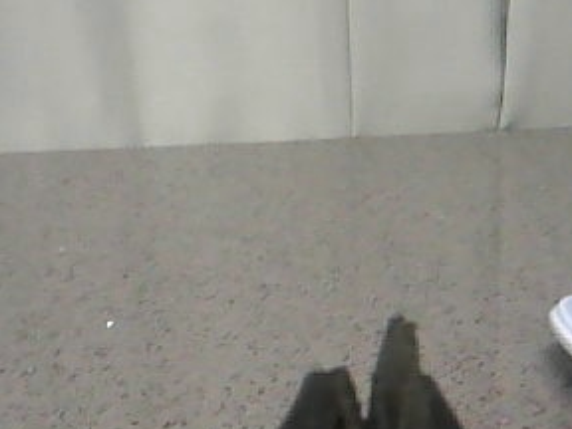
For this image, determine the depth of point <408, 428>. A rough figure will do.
~10 cm.
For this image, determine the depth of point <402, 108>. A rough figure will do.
~75 cm.
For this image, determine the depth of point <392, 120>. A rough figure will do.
~75 cm.
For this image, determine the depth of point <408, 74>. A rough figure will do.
~74 cm.
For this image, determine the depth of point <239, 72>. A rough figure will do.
~74 cm.
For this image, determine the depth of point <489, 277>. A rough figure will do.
~53 cm.
